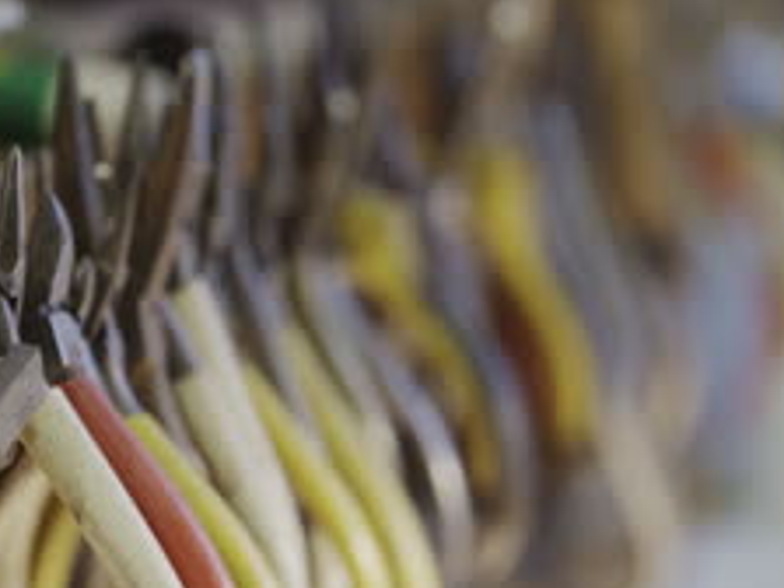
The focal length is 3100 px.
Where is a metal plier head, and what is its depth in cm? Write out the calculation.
Position in the image: (134, 183)
Opposite edges: (96, 327), (190, 54)
Size in the image = √((190 − 96)² + (327 − 54)²) = 289 px
Actual size ≈ 5.5 cm
Depth = focal length × actual size / size in the image = 3100 × 5.5 / 289 = 59.0 cm
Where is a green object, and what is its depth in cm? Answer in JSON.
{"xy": [12, 92], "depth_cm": 65.8}
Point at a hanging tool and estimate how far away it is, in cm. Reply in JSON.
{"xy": [190, 393], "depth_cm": 59.6}
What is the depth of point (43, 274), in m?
0.544
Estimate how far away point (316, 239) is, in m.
0.710
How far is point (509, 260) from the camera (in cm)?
83.5
